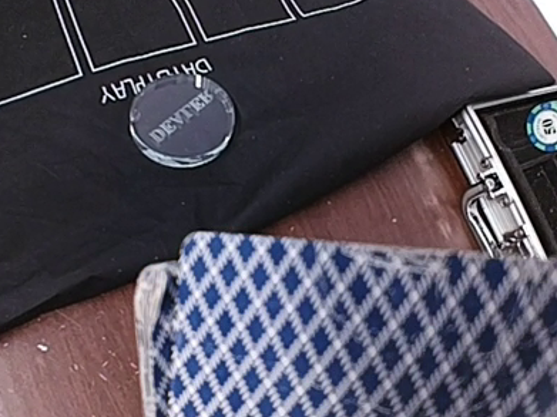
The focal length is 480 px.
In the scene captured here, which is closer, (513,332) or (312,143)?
(513,332)

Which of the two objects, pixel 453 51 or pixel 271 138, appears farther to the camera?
pixel 453 51

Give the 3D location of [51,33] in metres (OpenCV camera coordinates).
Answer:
(-0.143, -0.111, 0.270)

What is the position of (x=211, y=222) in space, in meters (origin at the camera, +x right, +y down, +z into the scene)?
(-0.034, 0.007, 0.248)

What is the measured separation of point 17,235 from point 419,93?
9.67 inches

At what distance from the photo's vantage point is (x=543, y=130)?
0.35m

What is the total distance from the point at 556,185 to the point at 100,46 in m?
0.35

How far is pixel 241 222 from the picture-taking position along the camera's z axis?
0.824 ft

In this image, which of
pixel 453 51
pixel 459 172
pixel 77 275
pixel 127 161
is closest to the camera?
pixel 77 275

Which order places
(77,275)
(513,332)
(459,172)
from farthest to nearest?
(459,172), (77,275), (513,332)

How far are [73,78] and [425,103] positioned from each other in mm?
214

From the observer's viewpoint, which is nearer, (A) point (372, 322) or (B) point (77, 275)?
(A) point (372, 322)

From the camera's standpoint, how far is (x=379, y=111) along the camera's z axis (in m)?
0.28

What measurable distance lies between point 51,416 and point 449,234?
0.866 feet

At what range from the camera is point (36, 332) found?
0.710 feet

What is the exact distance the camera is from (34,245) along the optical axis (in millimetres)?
220

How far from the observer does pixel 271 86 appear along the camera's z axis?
0.978ft

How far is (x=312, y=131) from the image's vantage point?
0.913 ft

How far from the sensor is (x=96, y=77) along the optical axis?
26.9 cm

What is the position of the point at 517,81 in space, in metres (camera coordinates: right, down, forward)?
(0.167, -0.091, 0.304)

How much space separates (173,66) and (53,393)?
0.657 feet

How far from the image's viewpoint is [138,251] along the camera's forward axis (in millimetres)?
232

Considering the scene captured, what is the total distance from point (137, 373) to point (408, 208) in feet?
0.64
